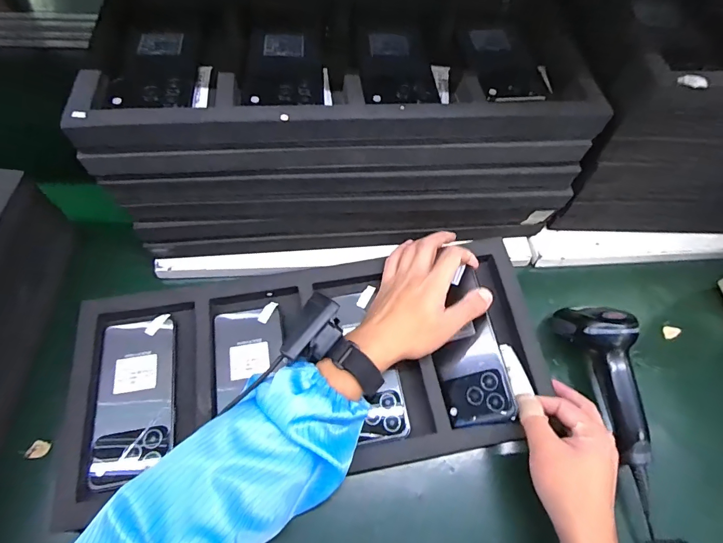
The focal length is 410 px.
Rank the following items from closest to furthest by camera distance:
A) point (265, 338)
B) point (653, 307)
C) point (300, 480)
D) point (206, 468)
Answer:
point (206, 468) → point (300, 480) → point (265, 338) → point (653, 307)

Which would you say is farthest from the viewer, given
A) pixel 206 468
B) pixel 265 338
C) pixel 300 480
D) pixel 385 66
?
pixel 265 338

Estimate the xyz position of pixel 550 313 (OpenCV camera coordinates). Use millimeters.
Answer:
(242, 54, 525)

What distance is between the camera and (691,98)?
37.5 centimetres

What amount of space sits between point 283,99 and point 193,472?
1.071 feet

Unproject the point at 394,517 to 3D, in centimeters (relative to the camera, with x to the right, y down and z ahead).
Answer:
(3.2, 24.0, 40.0)

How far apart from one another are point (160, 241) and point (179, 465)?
0.265 m

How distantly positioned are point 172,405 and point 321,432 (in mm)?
175

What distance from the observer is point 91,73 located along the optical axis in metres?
0.366

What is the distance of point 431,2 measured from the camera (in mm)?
460

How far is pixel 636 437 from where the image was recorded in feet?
1.364

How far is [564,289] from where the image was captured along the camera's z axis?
0.553 metres

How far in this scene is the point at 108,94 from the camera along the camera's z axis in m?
0.373

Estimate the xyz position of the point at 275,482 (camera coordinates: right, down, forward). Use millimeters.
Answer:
(-69, 169, 328)

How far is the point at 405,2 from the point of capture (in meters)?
0.456

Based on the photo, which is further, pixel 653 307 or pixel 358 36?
pixel 653 307

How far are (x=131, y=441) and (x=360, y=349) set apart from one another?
0.248m

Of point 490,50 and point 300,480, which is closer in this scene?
point 300,480

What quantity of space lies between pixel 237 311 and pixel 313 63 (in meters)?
0.278

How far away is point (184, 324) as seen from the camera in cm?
46.1

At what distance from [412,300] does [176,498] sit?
0.841 ft

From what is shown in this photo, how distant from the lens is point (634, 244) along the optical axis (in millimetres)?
563

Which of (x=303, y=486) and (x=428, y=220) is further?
(x=428, y=220)
